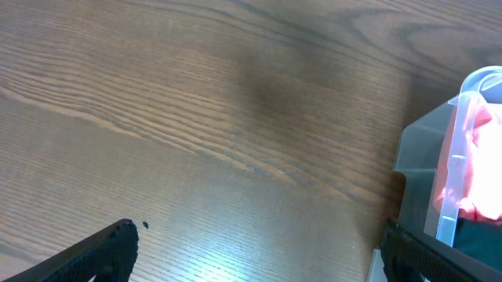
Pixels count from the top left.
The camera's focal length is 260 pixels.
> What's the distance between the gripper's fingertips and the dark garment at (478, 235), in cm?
approx. 20 centimetres
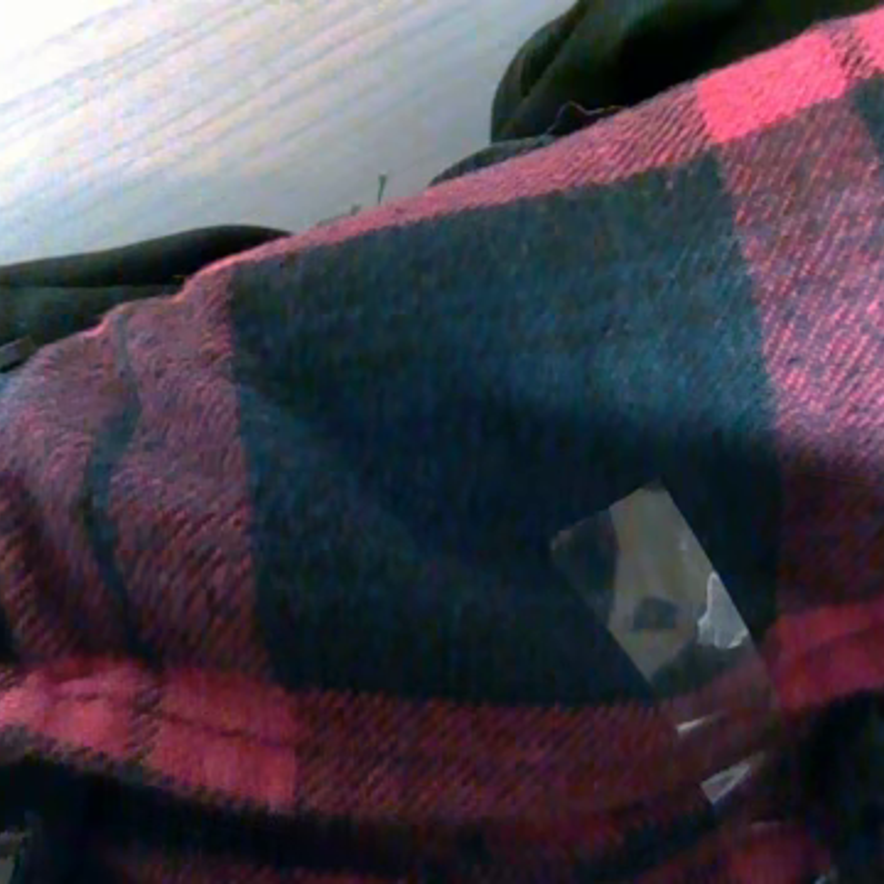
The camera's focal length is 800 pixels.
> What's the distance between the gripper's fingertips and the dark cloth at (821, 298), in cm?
approx. 6 centimetres
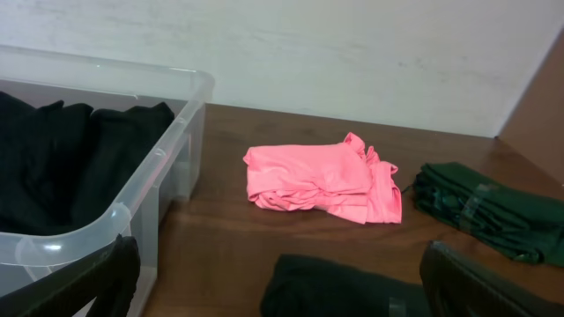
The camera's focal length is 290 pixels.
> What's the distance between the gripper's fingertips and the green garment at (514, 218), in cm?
approx. 36 centimetres
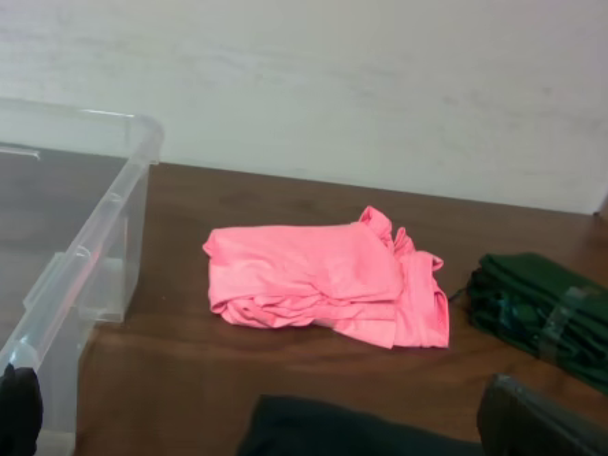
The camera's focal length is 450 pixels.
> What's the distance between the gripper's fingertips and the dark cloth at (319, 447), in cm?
approx. 17 centimetres
